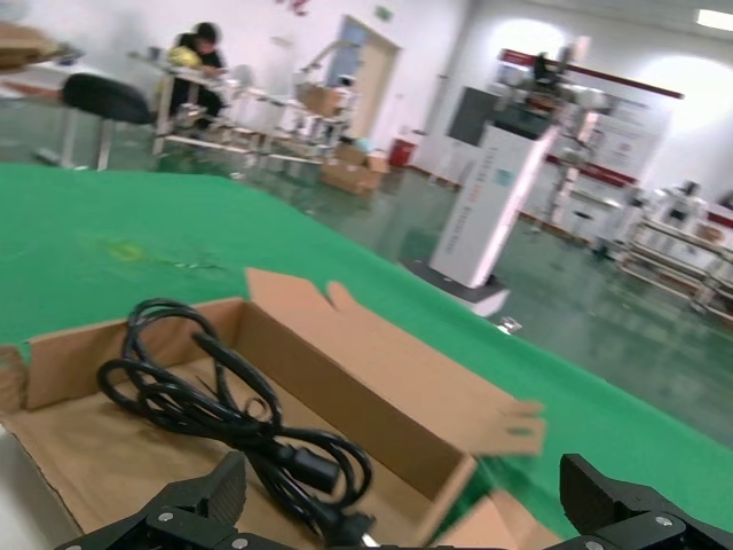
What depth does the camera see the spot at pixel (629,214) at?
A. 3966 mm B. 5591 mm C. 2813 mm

B

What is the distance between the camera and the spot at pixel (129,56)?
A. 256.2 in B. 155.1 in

B

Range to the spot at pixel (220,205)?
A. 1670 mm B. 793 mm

B

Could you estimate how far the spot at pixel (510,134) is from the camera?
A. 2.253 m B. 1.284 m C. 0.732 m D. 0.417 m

A

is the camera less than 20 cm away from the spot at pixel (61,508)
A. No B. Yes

A

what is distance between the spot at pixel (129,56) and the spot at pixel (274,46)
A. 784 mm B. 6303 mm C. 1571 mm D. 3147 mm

C

